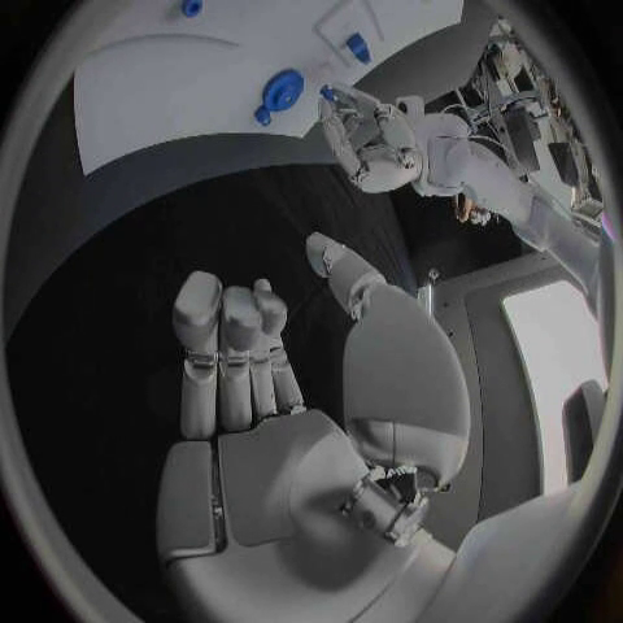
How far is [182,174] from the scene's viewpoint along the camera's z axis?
0.199 m

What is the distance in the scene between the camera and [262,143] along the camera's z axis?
0.272 m

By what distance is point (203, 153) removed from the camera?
195 mm
